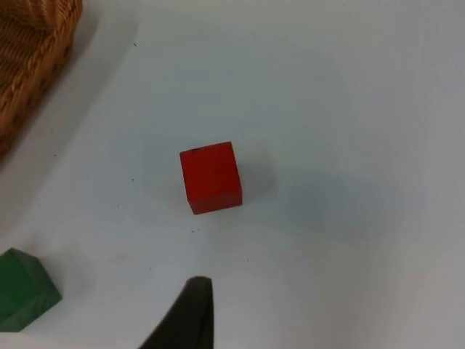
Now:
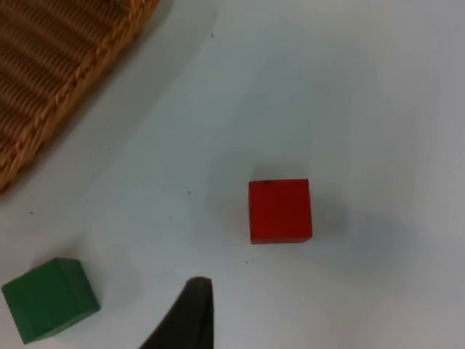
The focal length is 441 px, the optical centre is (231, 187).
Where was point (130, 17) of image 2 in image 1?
[55, 33]
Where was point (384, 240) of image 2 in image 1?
[312, 190]
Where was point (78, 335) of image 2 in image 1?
[44, 325]
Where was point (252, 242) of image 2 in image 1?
[192, 209]
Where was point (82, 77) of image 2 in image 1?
[18, 88]
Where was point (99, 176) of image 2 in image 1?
[47, 180]
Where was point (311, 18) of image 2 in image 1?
[219, 19]
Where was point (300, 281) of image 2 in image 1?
[243, 239]
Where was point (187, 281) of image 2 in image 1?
[140, 258]
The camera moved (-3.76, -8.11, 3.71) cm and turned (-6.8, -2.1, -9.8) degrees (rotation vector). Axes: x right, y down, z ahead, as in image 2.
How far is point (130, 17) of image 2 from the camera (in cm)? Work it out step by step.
In image 1: (55, 33)
Lens distortion: small
Corrected for the turn = (55, 33) rotated by (6.8, 2.1, 9.8) degrees = (99, -54)
Disparity in y = -54 − 17 = -71 px
Pixels from centre = -54 − 187 = -241 px
Depth = (focal length × move down − pixels from centre × move ahead) / disparity = (441 × (-8.11) − (-241) × 3.71) / (-71) = (-3576.51 − (-894.11)) / (-71) = -2682.4 / (-71) = 37.8 cm
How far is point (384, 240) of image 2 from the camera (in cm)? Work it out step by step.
In image 1: (312, 190)
Lens distortion: small
Corrected for the turn = (312, 190) rotated by (6.8, 2.1, 9.8) degrees = (332, 153)
Disparity in y = 153 − 240 = -87 px
Pixels from centre = 153 − 187 = -34 px
Depth = (focal length × move down − pixels from centre × move ahead) / disparity = (441 × (-8.11) − (-34) × 3.71) / (-87) = (-3576.51 − (-126.14)) / (-87) = -3450.37 / (-87) = 39.7 cm
